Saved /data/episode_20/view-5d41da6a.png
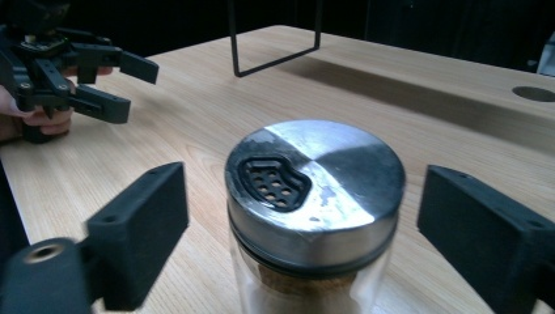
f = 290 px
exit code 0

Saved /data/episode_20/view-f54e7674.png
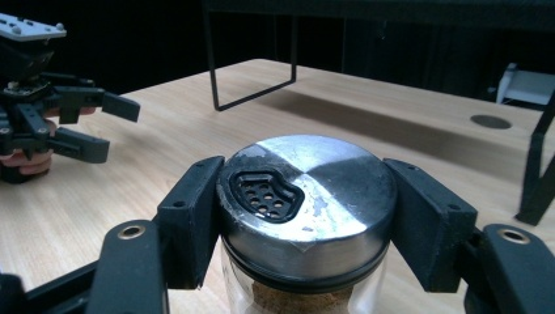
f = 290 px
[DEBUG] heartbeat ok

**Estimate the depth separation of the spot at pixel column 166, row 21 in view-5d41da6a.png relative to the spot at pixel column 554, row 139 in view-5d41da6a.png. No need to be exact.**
74cm.

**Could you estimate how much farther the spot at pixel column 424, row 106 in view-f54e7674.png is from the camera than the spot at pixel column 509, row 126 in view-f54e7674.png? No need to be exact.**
4cm.

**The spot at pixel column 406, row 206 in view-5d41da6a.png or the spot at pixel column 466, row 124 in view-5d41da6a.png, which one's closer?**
The spot at pixel column 406, row 206 in view-5d41da6a.png.

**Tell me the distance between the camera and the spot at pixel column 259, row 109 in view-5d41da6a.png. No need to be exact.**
29cm.

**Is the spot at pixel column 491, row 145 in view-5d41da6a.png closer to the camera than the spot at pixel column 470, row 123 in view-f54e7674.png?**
Yes.

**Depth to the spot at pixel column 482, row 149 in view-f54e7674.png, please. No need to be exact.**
25cm.

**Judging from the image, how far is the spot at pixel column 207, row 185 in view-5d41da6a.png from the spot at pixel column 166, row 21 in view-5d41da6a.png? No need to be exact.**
96cm.

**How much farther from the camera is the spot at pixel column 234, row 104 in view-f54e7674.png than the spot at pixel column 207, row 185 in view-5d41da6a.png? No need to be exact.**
14cm.

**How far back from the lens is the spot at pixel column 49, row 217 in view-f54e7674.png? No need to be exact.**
19cm.

